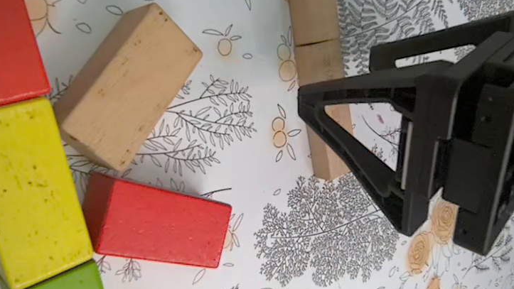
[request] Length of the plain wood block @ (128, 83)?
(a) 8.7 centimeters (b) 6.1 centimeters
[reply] (b) 6.1 centimeters
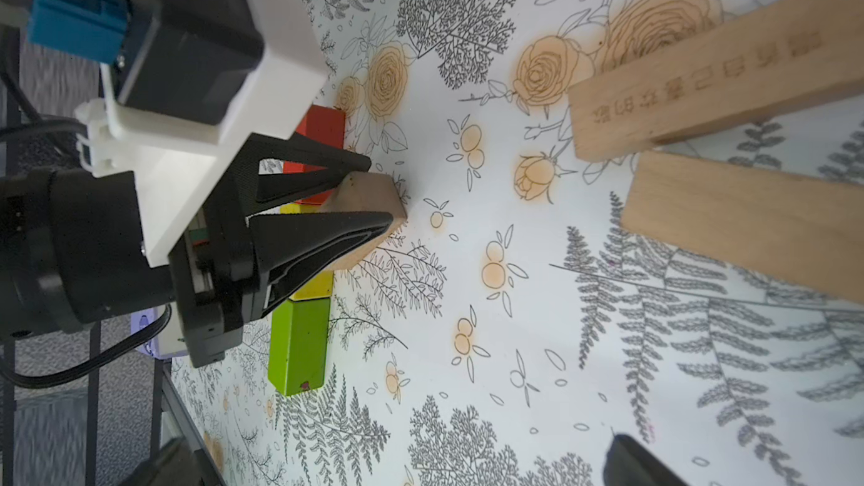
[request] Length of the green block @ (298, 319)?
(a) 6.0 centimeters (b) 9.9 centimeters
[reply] (a) 6.0 centimeters
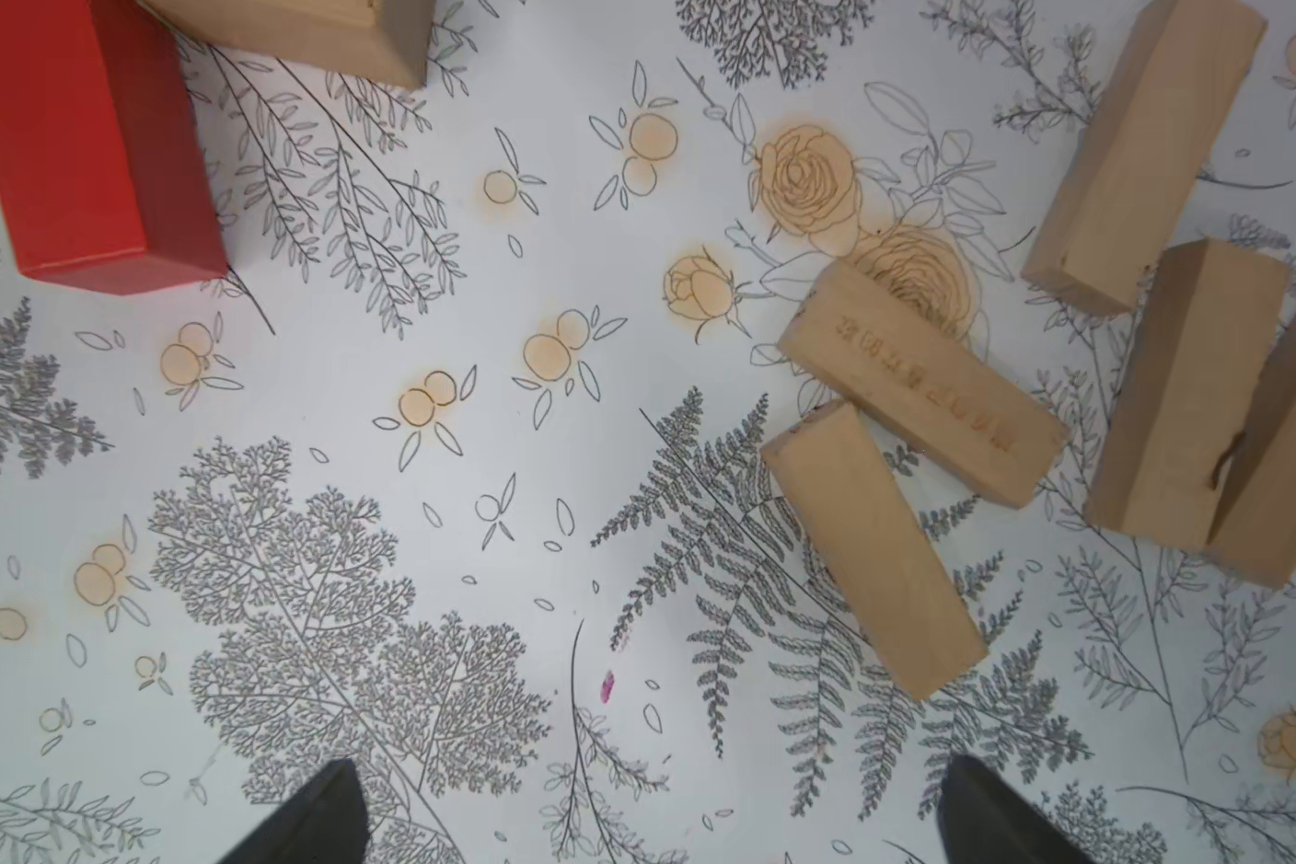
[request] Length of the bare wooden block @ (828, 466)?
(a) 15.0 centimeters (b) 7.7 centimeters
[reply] (b) 7.7 centimeters
